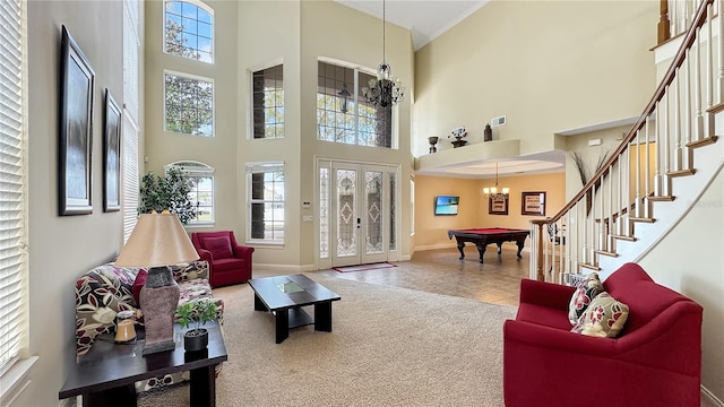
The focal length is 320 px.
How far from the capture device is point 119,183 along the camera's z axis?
3.57 meters

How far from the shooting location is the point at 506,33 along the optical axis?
6547 millimetres

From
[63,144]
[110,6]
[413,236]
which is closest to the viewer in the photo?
[63,144]

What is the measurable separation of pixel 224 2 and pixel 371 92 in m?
4.26

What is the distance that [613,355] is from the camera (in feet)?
5.54

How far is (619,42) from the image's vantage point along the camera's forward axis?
4.87 m

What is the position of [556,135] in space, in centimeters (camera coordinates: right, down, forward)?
(349, -123, 569)

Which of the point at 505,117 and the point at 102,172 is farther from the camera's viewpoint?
the point at 505,117

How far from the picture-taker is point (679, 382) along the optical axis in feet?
5.24

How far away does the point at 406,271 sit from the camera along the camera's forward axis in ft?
20.4

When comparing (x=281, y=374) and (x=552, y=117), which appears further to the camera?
(x=552, y=117)

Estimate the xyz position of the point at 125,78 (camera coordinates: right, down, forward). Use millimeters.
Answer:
(-3011, -1588, 4012)

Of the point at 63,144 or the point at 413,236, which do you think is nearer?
the point at 63,144

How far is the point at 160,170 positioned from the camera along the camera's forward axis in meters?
5.92

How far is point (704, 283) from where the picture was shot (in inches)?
82.6

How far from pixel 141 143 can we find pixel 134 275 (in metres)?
3.57

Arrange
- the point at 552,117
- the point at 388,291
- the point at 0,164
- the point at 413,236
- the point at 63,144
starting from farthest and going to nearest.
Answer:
the point at 413,236 > the point at 552,117 > the point at 388,291 > the point at 63,144 > the point at 0,164

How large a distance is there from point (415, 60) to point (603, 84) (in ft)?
16.7

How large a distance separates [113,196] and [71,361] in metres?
1.72

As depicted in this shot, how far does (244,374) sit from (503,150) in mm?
5814

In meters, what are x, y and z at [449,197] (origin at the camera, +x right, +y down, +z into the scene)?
(2.74, -0.19, 9.86)

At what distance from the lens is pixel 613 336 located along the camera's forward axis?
1876mm

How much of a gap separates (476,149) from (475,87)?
1686mm
